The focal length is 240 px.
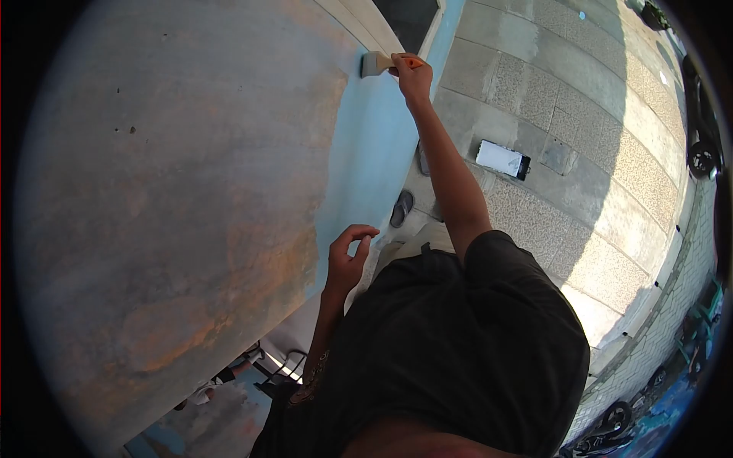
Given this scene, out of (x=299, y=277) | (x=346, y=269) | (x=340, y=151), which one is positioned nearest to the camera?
(x=346, y=269)

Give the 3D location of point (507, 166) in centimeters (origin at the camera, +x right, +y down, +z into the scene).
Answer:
(78.0, -35.3, 116.7)

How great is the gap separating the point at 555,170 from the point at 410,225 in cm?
102.2

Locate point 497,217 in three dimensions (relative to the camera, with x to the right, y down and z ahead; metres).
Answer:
(0.766, -0.061, 1.308)

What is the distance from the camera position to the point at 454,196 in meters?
0.408

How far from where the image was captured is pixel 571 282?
117.6cm

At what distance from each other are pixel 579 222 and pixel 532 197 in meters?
0.414

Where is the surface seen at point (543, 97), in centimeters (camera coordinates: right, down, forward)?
(103.2, -78.4, 97.6)

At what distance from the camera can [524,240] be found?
128.1cm

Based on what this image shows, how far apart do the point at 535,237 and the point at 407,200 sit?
876 millimetres

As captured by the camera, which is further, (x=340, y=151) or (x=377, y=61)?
(x=340, y=151)

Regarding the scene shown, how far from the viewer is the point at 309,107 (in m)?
0.411

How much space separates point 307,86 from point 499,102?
1234 mm

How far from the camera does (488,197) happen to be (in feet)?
4.211

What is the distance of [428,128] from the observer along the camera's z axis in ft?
1.347

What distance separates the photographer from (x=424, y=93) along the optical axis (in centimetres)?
39.4

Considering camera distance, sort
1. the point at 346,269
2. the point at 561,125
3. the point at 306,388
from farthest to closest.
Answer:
the point at 561,125 > the point at 346,269 > the point at 306,388

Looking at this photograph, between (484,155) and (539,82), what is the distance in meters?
0.662

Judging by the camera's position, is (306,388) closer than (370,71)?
Yes

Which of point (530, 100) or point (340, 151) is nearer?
point (340, 151)

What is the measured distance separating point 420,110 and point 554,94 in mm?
1285

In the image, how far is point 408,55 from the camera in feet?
1.264

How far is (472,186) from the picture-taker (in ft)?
1.288
